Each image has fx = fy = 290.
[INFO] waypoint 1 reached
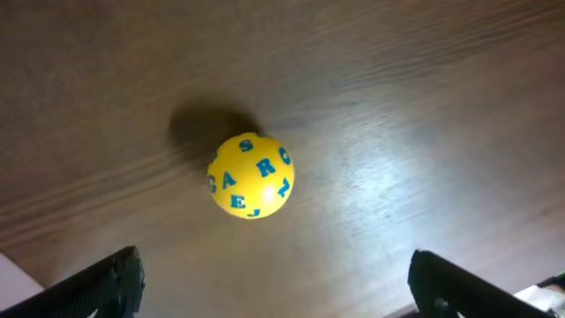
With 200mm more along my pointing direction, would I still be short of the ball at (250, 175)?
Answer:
no
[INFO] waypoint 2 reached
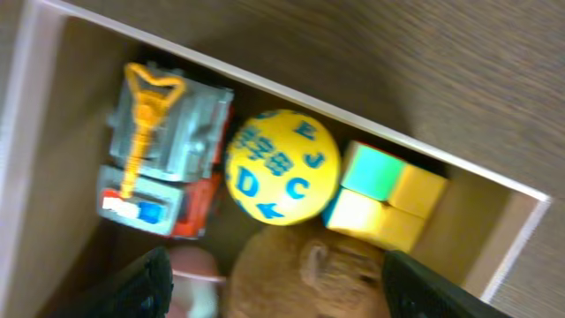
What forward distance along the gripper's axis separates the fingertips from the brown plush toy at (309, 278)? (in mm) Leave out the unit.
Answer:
32
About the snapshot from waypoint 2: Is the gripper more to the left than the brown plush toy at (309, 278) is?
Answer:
yes
